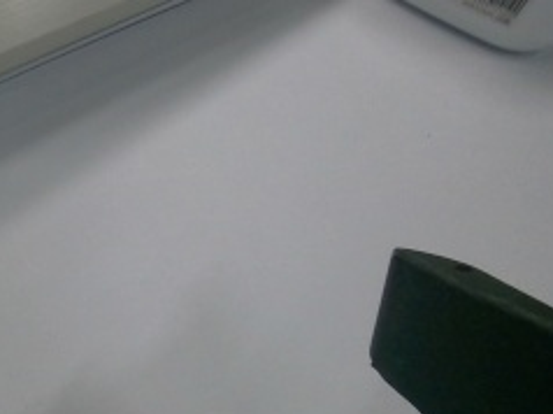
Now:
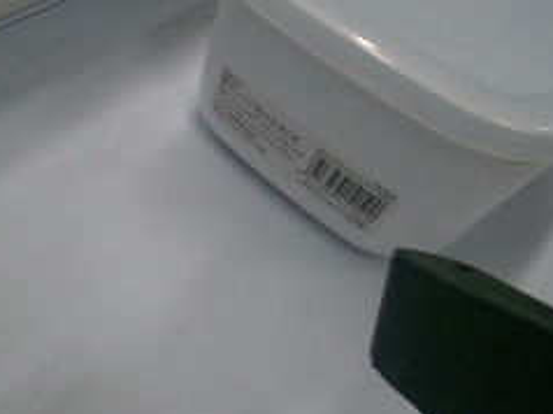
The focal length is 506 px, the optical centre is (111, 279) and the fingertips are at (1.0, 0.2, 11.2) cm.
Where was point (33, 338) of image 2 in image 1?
[66, 358]
